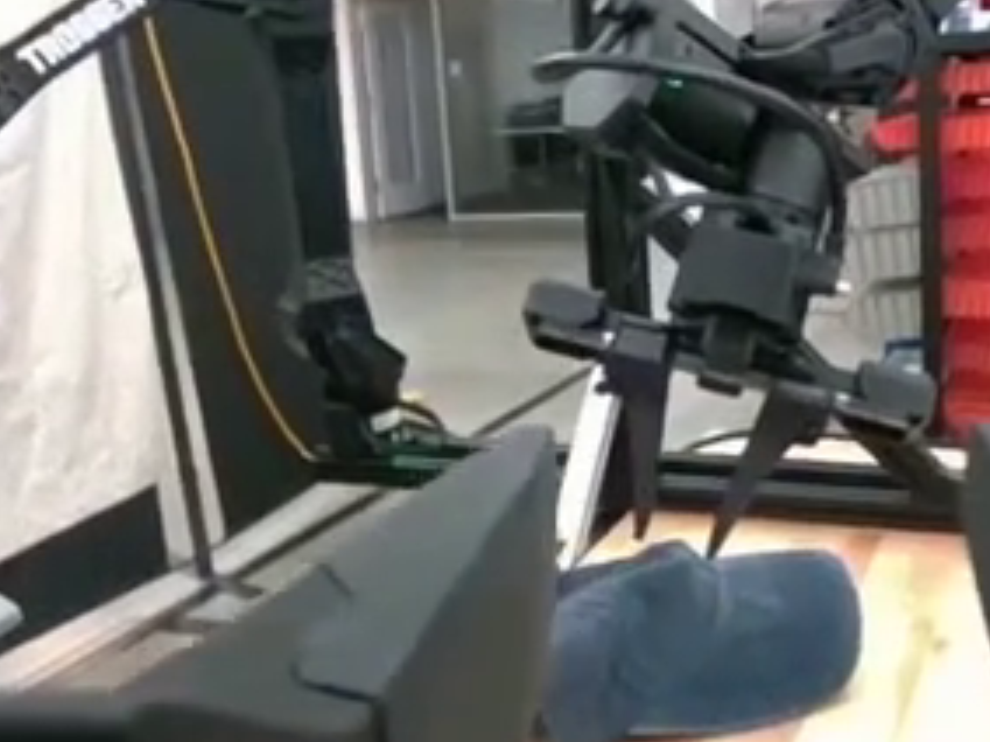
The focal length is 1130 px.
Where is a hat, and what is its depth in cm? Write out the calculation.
Pixel: (704, 642)
Endpoints: (674, 543), (714, 732)
Size in pixels = sqrt((714 - 674)^2 + (732 - 543)^2) = 193 px
True size: about 9.3 cm
Depth = focal length * true size / size in pixels = 1130 * 9.3 / 193 = 54.5 cm
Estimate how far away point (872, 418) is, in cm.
50.0
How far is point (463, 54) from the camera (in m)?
5.097
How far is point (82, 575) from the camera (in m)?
2.315
